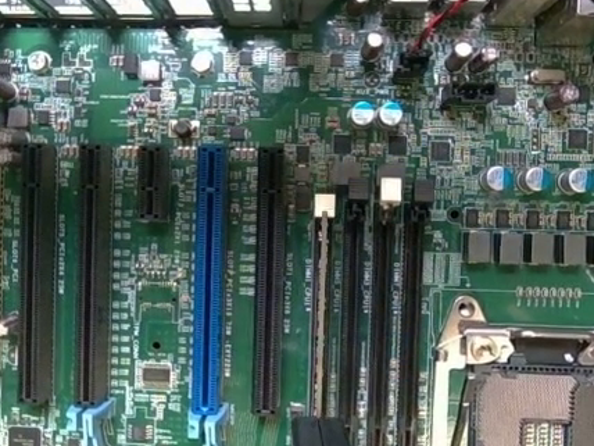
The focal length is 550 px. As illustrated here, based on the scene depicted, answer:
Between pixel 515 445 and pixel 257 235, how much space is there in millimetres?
114

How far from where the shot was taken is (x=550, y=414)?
7.36 inches

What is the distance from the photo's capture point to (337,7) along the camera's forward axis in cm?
19.0

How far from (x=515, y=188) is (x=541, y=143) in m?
0.018

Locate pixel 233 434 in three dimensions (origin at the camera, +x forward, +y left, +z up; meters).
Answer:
(0.190, 0.022, -0.074)

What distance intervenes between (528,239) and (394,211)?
48 mm

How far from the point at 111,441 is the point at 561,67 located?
0.204 meters

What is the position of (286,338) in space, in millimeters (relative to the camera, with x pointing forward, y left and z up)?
(189, 4, -40)

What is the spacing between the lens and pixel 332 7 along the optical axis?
19.0cm

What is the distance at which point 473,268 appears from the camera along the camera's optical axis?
18.9 centimetres

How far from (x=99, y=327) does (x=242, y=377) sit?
0.053m

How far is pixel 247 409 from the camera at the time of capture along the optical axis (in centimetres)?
19.1

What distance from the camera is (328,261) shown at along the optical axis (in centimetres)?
18.8

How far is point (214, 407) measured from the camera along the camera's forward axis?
0.181 m

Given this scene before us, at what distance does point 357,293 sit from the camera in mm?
188

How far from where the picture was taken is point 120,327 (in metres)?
0.191

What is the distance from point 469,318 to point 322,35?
110mm

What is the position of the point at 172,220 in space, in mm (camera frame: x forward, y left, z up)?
(191, 44, 1)
